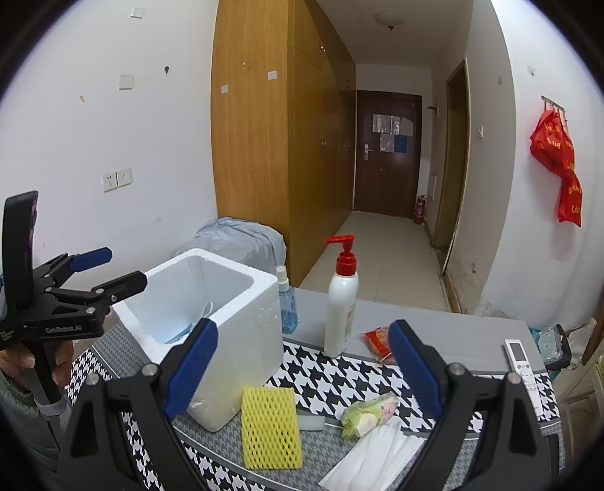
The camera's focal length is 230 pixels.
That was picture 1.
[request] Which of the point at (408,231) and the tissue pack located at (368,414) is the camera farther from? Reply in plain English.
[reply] The point at (408,231) is the more distant one.
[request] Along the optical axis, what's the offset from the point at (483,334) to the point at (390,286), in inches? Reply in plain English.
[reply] Estimated 59.1in.
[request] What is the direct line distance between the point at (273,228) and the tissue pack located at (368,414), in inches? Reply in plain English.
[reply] About 52.5in.
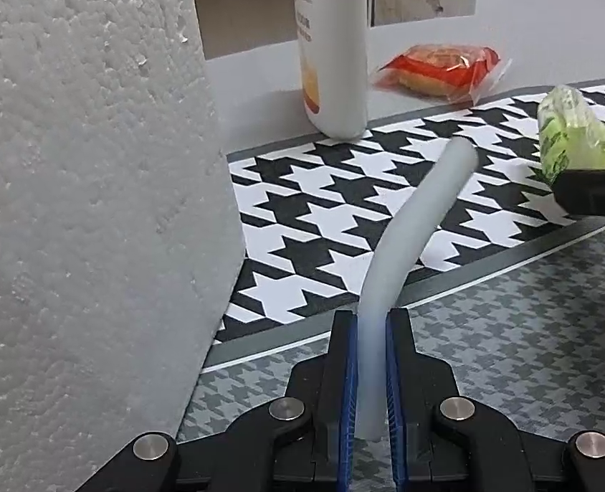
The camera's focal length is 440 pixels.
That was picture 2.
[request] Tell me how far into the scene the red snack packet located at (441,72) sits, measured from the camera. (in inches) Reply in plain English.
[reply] It's 10.5in away.
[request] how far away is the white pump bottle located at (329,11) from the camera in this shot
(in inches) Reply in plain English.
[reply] I'd estimate 7.8in.
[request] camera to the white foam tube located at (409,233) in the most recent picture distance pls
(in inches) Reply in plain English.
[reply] I'd say 4.9in.
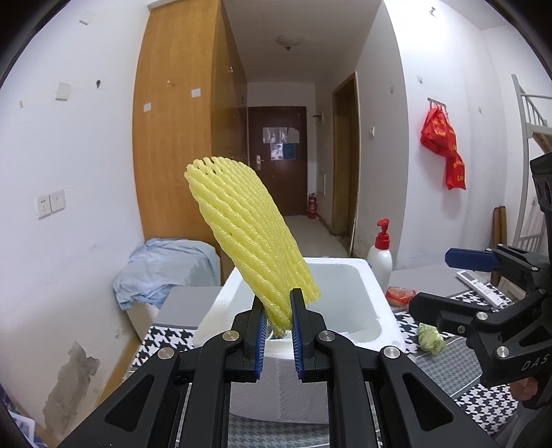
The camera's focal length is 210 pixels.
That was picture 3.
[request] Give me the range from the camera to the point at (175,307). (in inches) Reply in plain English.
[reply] Estimated at 16.8in.
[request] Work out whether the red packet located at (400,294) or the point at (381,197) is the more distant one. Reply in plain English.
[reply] Farther: the point at (381,197)
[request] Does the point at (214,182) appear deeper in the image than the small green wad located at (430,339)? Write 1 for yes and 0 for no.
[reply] 0
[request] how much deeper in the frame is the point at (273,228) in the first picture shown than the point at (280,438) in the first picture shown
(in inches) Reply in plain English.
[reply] Close to 49.7in.
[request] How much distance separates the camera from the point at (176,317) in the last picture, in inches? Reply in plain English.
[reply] The point at (176,317) in the last picture sits about 15.7in away.
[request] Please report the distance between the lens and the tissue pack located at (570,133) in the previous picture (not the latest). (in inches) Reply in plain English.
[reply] Depth: 6.5in.
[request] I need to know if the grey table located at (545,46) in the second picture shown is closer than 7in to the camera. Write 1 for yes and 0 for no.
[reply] 0
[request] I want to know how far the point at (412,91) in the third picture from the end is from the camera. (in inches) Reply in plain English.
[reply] 101.6in or so.
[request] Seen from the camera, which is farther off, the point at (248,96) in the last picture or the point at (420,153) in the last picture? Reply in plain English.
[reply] The point at (248,96) in the last picture is further.
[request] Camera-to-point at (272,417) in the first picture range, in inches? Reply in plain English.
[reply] 9.1in or so.
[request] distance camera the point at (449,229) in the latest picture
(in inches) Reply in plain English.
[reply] 52.0in from the camera.
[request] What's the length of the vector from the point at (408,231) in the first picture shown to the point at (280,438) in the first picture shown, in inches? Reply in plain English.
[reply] Looks like 125.5in.
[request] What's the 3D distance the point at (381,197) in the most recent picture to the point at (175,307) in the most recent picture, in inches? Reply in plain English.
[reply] It's about 65.0in.
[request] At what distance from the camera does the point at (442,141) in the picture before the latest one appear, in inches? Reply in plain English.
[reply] Depth: 9.7in.
